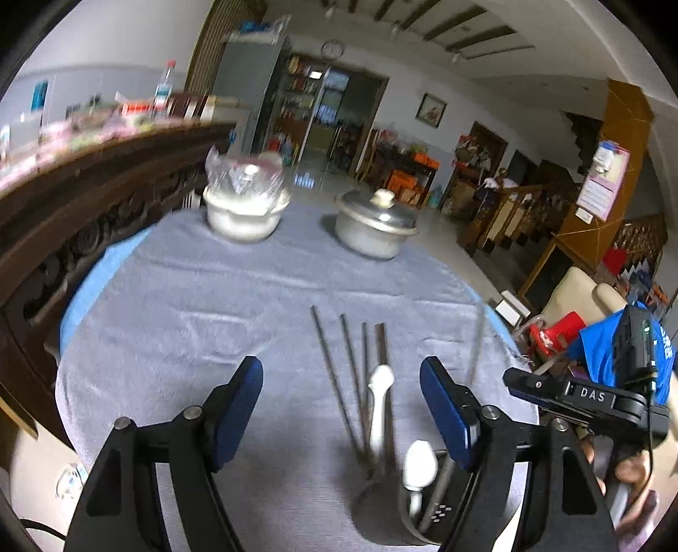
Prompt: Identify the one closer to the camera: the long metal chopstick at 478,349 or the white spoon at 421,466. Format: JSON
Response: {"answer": "white spoon"}

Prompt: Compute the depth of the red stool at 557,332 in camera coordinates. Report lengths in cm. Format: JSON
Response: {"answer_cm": 128.9}

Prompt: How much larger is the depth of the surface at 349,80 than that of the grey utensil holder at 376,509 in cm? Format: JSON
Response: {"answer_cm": 354.4}

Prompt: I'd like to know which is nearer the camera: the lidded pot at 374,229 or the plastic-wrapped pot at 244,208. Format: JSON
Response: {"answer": "plastic-wrapped pot"}

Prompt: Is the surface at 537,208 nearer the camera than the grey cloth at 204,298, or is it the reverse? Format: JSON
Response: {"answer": "grey cloth at 204,298"}

